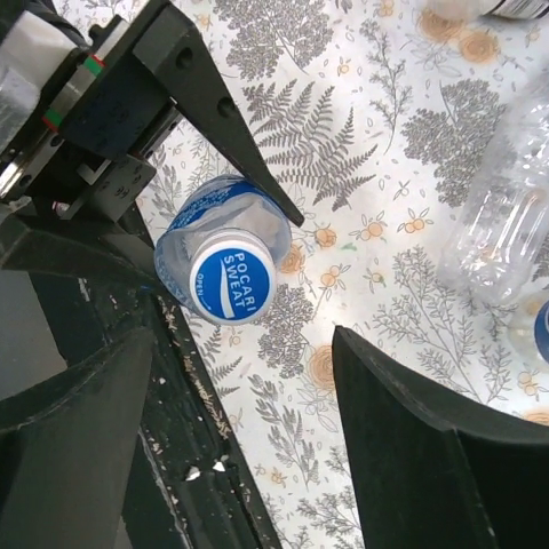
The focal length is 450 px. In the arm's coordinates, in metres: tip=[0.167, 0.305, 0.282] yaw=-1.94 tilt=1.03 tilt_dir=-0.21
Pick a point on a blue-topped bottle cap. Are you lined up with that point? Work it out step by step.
Blue-topped bottle cap: pixel (233, 269)
Going straight down, the gripper lands at: (319, 341)
Gap right in the image ≈ 0.000 m
Gap up in the image ≈ 0.022 m
Image right, in the arm's axes = (cos(yaw), sin(yaw)) = (cos(-1.94), sin(-1.94)) = (-0.361, -0.933)
Image up, in the arm's axes = (-sin(yaw), cos(yaw)) = (0.933, -0.361)
Move = gap right * image right + gap up * image up = 0.000 * (-0.361, -0.933) + 0.022 * (0.933, -0.361) = (0.021, -0.008) m
Target = tip + move = (0.167, 0.305) + (0.021, -0.008) = (0.188, 0.297) m
Distance to move = sqrt(0.021^2 + (-0.008)^2) = 0.022 m
Lined up (within 0.02 m)? 0.022 >= 0.02, so no
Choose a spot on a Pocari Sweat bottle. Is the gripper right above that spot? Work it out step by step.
Pocari Sweat bottle: pixel (223, 248)
Going straight down, the gripper lands at: (319, 341)
Gap right in the image ≈ -0.004 m
Gap up in the image ≈ 0.029 m
Image right, in the arm's axes = (cos(yaw), sin(yaw)) = (cos(-1.94), sin(-1.94)) = (-0.361, -0.933)
Image up, in the arm's axes = (-sin(yaw), cos(yaw)) = (0.933, -0.361)
Move = gap right * image right + gap up * image up = -0.004 * (-0.361, -0.933) + 0.029 * (0.933, -0.361) = (0.029, -0.007) m
Target = tip + move = (0.167, 0.305) + (0.029, -0.007) = (0.196, 0.298) m
Distance to move = sqrt(0.029^2 + (-0.007)^2) = 0.030 m
Lined up (within 0.02 m)? 0.030 >= 0.02, so no
